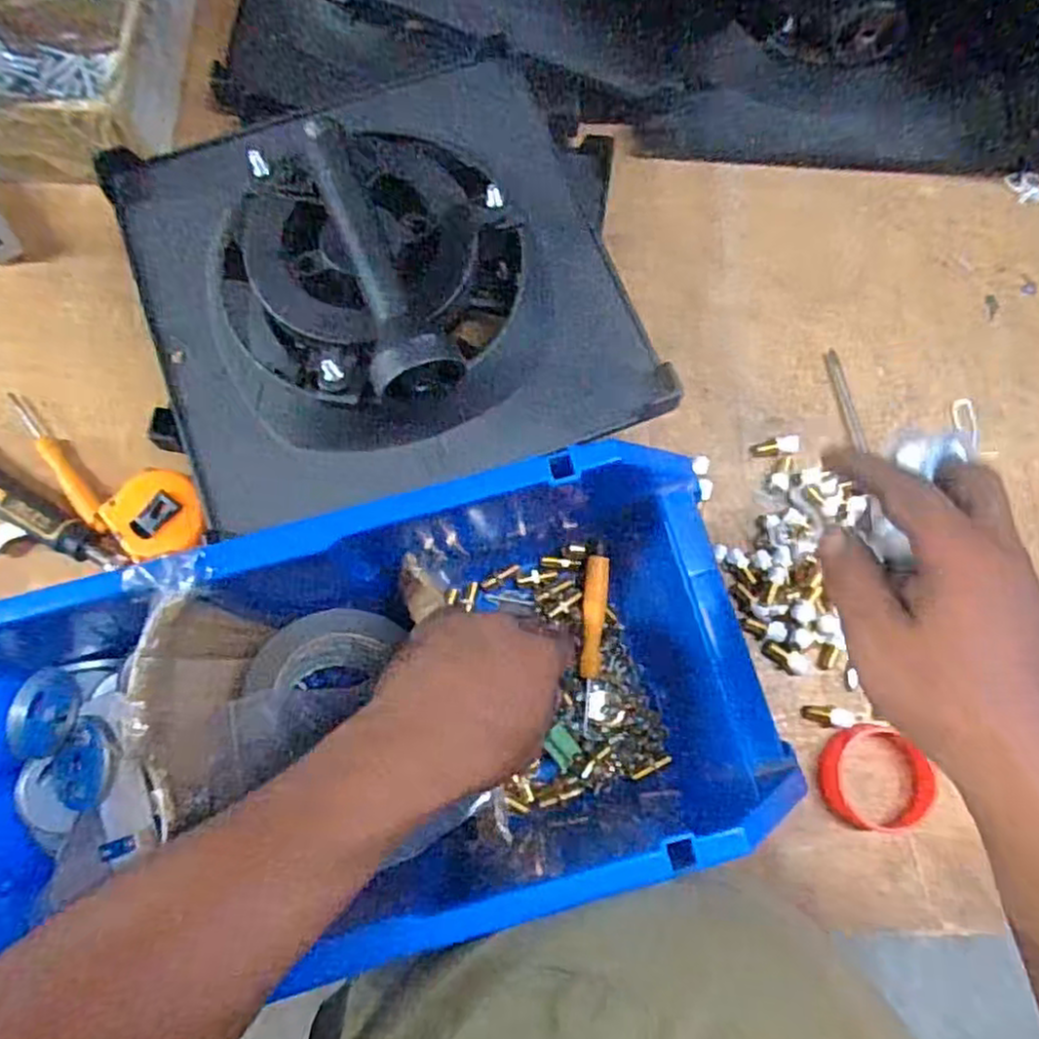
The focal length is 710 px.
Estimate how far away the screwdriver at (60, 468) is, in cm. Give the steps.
Edges: (13, 392), (107, 533)
Real span across the view ~ 12.4 cm
Span in the image = sqrt((107 - 13)**2 + (533 - 392)**2) = 169 px
Depth = focal length * real span / span in the image = 710 * 12.4 / 169 = 52.1 cm
